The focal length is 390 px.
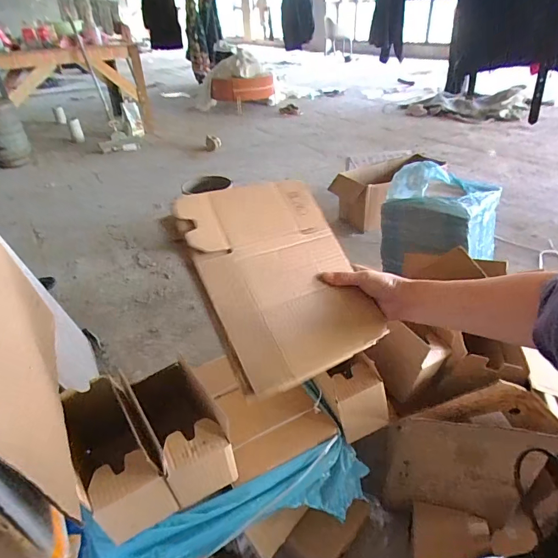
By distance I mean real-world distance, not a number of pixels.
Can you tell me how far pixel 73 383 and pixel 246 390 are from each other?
37.41 inches

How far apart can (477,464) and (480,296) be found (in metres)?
0.503

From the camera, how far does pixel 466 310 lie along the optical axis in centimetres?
47.4

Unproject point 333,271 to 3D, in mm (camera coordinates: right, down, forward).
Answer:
(75, -11, 547)

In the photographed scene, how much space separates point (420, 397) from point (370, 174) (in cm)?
157.1

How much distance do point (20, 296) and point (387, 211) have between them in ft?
3.049

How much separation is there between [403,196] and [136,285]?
4.033ft

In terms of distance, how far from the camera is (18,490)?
0.929ft

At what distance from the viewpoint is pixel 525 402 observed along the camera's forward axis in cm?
71.6

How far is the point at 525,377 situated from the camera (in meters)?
0.707

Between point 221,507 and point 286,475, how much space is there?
11.4 cm

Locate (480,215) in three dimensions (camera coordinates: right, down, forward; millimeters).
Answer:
(538, -170, 1047)

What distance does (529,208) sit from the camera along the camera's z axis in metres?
2.233

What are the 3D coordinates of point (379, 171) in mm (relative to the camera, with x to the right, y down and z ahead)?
(558, -597, 2174)

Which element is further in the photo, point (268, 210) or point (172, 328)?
point (172, 328)

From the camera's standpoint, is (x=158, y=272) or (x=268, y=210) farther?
(x=158, y=272)

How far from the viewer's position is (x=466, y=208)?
1026 mm

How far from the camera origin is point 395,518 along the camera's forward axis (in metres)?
0.907

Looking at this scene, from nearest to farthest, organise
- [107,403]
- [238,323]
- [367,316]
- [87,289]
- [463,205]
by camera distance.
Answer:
[238,323], [367,316], [107,403], [463,205], [87,289]

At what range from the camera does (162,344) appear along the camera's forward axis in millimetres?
1474

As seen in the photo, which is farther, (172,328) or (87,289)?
(87,289)

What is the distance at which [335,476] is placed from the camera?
75.8cm

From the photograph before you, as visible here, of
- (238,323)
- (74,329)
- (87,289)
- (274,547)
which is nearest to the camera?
(238,323)
